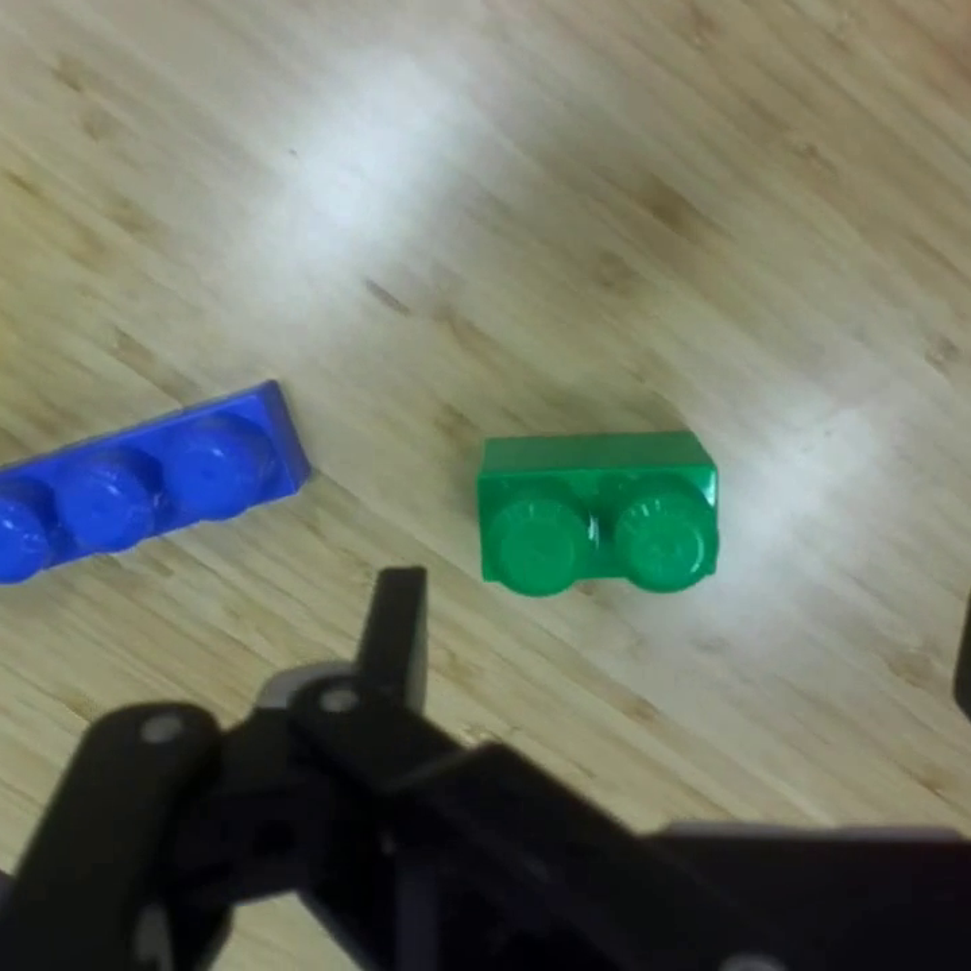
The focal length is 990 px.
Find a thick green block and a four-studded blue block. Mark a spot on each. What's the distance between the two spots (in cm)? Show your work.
Thick green block: at (592, 501), depth ≈ 25.8 cm
Four-studded blue block: at (202, 463), depth ≈ 26.7 cm
Difference across the image ≈ 10.5 cm
Depth difference = 26.7 - 25.8 = 0.9 cm
Straight-line distance = √(difference across the image² + depth difference²) = √(10.5² + 0.9²) = 10.5 cm
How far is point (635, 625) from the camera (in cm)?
31.7
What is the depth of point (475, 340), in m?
0.290
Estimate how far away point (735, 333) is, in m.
0.289
